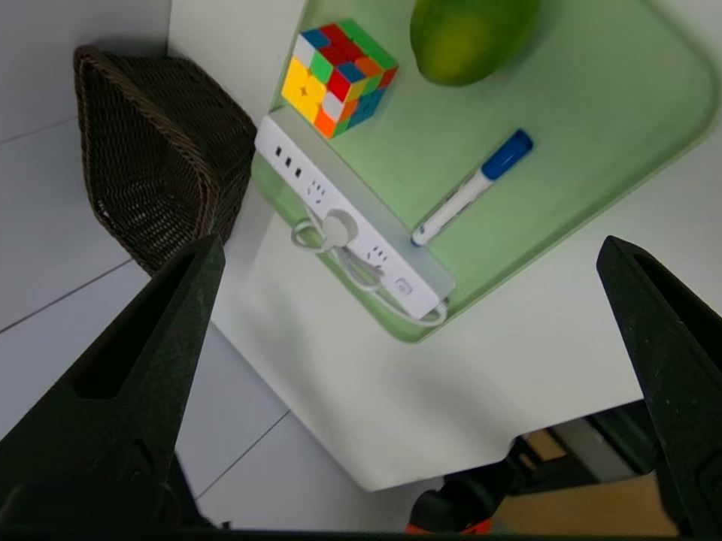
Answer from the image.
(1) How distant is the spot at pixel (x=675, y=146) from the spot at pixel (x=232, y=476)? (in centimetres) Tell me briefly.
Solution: Somewhere around 78.6 cm.
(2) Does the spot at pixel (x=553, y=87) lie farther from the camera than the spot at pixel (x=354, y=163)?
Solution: no
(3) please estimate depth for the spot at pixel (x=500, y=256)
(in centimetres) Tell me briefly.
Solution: It's about 40.2 cm away.
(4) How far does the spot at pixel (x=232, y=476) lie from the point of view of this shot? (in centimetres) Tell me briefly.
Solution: It's roughly 81.3 cm from the lens.
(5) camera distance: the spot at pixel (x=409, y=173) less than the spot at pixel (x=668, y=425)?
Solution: no
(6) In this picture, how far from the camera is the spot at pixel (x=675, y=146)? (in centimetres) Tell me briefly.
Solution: The camera is 28.0 cm from the spot at pixel (x=675, y=146).
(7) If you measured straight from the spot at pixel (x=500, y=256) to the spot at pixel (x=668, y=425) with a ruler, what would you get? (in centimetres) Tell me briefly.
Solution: It comes to 32.3 cm.
